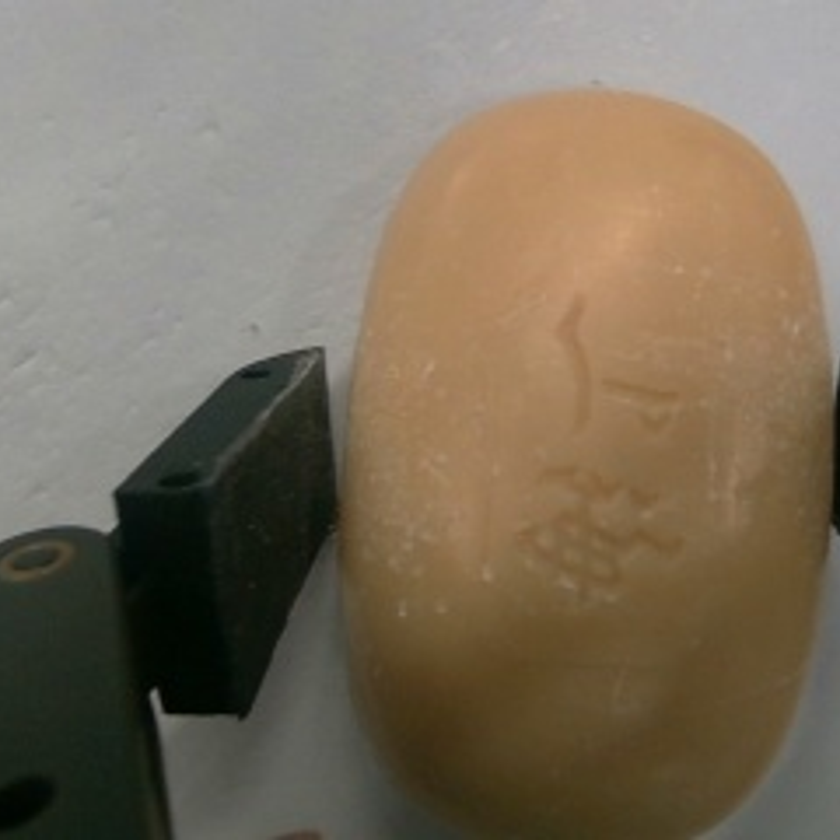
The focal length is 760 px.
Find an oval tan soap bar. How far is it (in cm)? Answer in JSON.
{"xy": [586, 516], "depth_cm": 7.7}
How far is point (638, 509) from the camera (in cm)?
7.8
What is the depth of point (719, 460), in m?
0.080
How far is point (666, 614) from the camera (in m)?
0.078
